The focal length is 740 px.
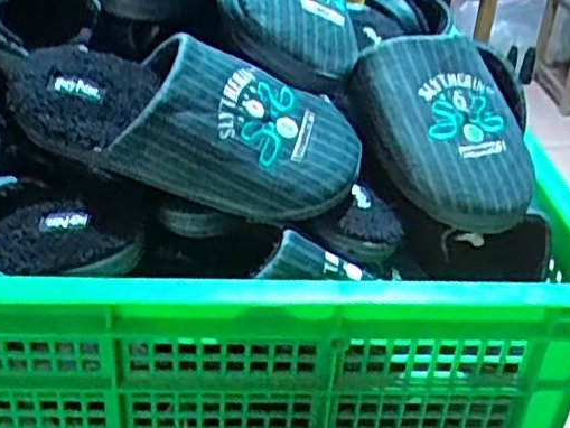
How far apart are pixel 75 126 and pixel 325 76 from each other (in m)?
0.184

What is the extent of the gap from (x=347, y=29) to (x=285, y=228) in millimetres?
168

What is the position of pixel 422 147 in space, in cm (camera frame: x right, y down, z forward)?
(10.3, -5.0, 55.5)

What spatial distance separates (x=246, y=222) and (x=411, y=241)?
0.159m

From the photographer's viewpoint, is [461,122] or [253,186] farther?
[461,122]

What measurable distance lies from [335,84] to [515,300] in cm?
20.3

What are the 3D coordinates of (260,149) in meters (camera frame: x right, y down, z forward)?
(-0.017, -0.045, 0.514)

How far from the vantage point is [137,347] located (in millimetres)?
533

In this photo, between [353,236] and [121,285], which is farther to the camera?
[353,236]

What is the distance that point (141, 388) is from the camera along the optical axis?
0.553 metres

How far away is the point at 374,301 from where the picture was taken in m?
0.503

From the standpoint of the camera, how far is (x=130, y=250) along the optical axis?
1.666 feet

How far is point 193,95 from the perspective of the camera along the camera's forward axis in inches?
19.36

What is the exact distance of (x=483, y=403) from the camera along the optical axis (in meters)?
0.592

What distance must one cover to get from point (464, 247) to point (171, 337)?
272 millimetres

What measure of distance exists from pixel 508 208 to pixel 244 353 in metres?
0.224

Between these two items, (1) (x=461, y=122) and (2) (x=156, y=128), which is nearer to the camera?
(2) (x=156, y=128)

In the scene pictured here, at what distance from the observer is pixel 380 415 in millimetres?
589

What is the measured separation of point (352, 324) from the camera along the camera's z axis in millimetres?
526

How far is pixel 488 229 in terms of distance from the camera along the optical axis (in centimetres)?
56.9

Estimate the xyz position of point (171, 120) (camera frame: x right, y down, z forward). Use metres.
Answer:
(-0.075, -0.062, 0.490)
